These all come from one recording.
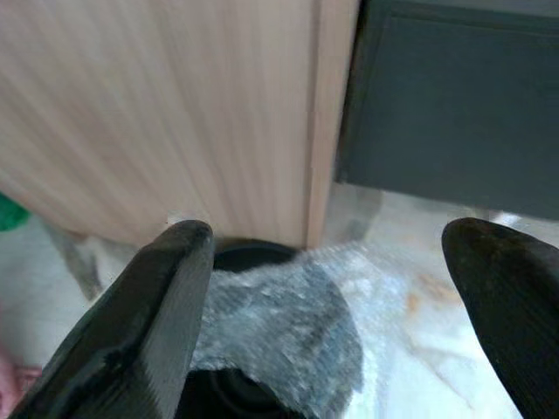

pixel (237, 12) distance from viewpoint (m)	0.203
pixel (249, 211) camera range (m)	0.455
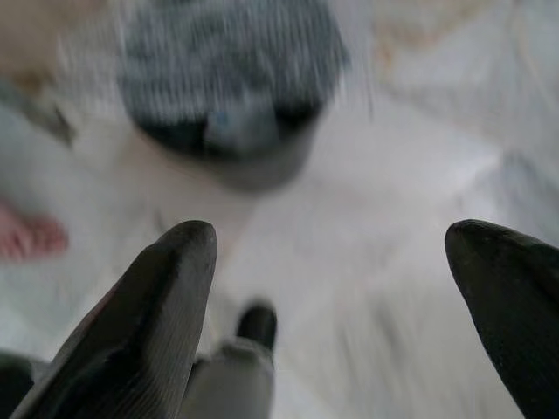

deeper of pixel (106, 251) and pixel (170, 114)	pixel (106, 251)
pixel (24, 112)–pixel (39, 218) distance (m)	0.280
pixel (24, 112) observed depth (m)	0.845
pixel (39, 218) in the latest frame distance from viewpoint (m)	0.765
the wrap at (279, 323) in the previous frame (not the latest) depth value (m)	0.481
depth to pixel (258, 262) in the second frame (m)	0.685
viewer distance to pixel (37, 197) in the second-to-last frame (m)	0.608
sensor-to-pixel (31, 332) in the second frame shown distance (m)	0.685
